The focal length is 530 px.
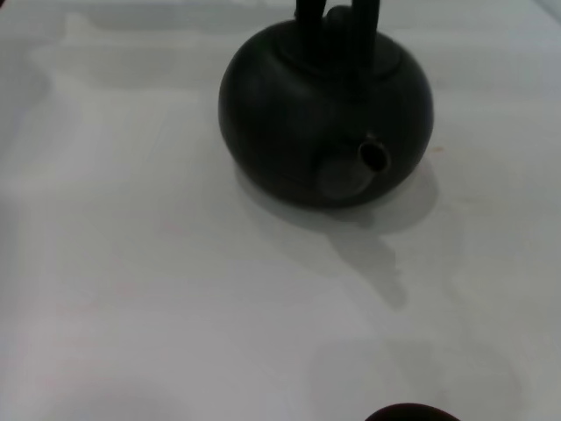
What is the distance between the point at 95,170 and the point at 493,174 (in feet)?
0.902

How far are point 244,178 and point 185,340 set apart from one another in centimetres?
12.8

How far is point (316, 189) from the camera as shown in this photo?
11.62 inches

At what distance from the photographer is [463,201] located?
0.360 metres

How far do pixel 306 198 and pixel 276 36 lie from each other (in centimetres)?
9.6

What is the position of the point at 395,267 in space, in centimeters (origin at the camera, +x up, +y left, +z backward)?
(-3.2, -6.4, -30.9)

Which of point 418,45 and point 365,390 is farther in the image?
point 418,45

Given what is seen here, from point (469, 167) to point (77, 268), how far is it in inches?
10.74

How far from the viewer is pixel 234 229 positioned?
1.036ft

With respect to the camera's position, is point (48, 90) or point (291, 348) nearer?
point (291, 348)

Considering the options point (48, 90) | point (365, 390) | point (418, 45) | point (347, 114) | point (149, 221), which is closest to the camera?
point (365, 390)

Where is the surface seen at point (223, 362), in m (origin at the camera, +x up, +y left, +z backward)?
(-0.071, 0.030, -0.252)

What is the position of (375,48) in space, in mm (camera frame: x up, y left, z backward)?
(92, -51, -302)

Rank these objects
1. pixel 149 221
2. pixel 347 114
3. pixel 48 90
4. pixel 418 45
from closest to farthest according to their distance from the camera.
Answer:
pixel 347 114 → pixel 149 221 → pixel 48 90 → pixel 418 45

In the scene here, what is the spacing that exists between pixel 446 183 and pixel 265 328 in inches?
7.03

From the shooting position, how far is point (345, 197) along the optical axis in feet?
0.972

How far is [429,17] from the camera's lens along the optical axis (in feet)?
1.913

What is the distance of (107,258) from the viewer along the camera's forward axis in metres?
0.289

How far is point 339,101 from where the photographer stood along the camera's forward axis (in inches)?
11.00

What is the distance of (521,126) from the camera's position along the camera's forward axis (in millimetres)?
437

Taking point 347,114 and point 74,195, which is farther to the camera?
point 74,195

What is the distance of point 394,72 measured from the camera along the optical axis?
298mm

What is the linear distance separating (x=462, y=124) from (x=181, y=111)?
0.731ft
